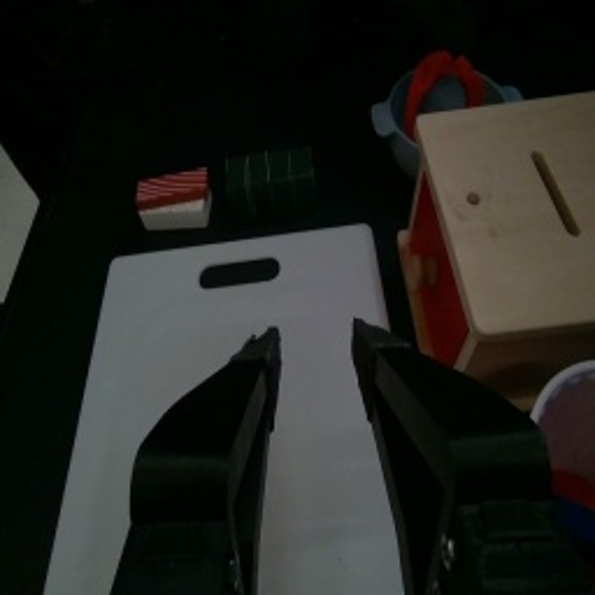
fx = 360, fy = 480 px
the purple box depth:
not in frame
